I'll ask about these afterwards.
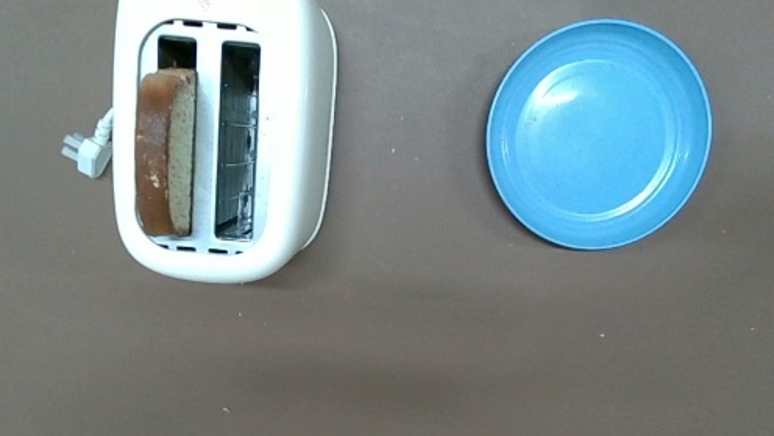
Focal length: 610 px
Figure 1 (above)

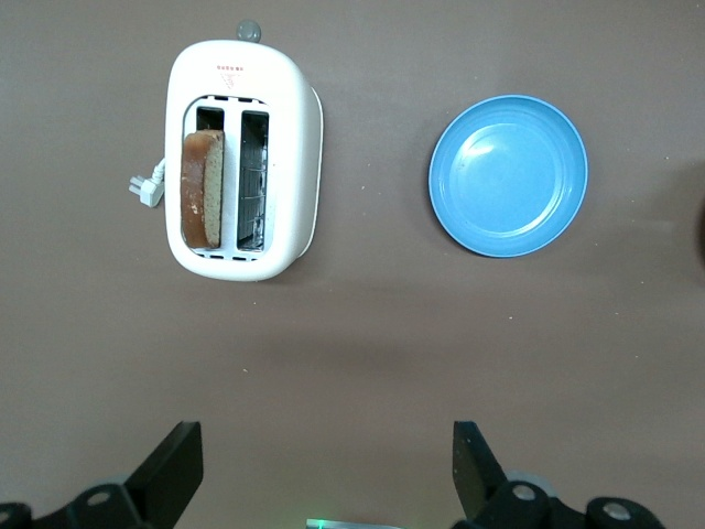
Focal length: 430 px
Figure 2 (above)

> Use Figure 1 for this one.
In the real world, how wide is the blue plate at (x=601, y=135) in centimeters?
19.9 cm
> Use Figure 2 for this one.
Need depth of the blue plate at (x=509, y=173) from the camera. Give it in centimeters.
Depth: 54.3 cm.
